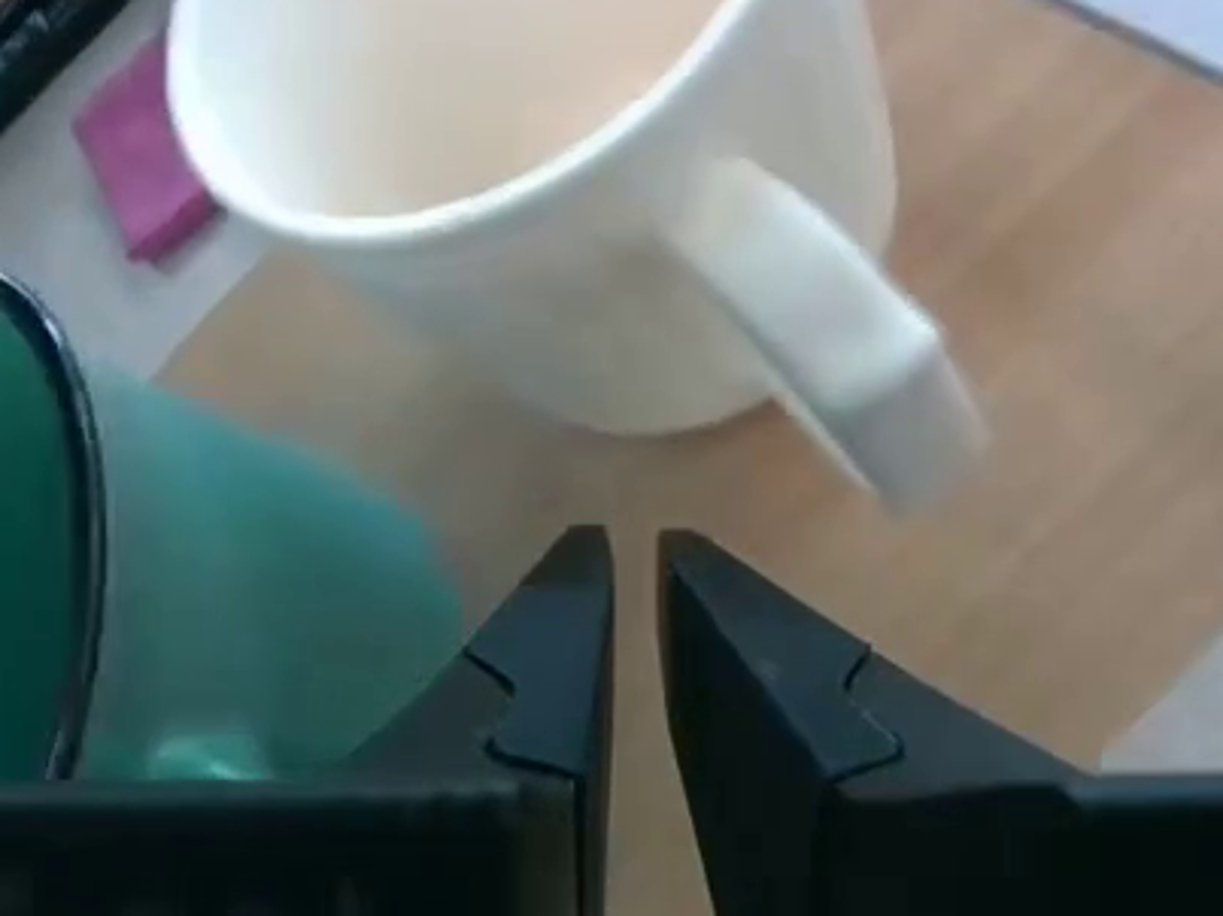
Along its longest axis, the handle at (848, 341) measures 39 mm.
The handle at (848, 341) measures 13 mm across.
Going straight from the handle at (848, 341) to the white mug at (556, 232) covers 31 mm.
